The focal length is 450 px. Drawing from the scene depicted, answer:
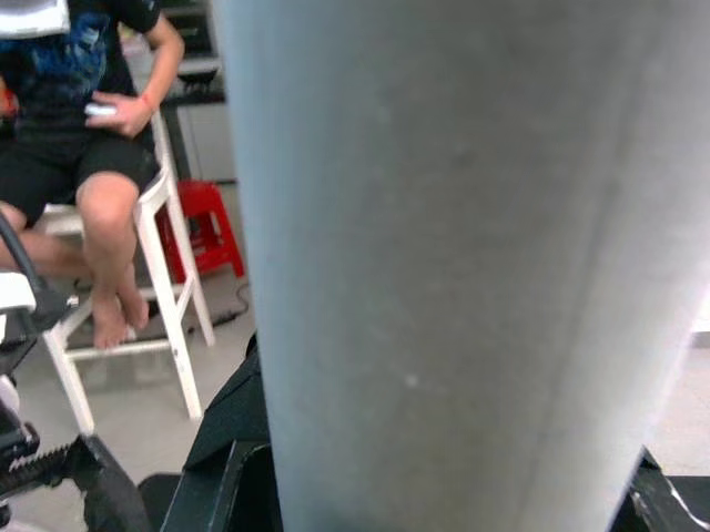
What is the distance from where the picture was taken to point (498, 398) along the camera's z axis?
0.173 ft

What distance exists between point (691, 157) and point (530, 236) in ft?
0.06

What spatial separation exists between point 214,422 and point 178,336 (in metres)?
1.14

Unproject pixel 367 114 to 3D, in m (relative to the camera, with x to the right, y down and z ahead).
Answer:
(0.001, -0.015, 0.045)

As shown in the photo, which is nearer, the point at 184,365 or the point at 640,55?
the point at 640,55

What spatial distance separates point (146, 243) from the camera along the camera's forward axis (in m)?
1.02

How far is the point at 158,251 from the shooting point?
1.04 metres

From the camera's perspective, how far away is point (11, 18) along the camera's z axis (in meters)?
0.85

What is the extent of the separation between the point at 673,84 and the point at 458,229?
0.99 inches

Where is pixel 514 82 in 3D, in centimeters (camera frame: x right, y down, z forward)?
(1.5, -1.7, 4.3)

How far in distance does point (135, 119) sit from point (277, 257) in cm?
114.9

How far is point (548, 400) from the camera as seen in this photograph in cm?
5.2

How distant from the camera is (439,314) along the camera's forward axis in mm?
50

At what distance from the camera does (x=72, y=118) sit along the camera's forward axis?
1.00 metres

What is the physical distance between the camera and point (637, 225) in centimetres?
4.6

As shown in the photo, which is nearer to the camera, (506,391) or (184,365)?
(506,391)

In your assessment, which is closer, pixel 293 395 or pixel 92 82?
pixel 293 395

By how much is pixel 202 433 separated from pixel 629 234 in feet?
0.21

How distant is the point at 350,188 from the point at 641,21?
3.2 cm

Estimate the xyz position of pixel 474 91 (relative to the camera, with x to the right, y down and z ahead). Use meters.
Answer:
(0.011, -0.017, 0.043)

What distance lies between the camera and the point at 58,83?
3.171ft
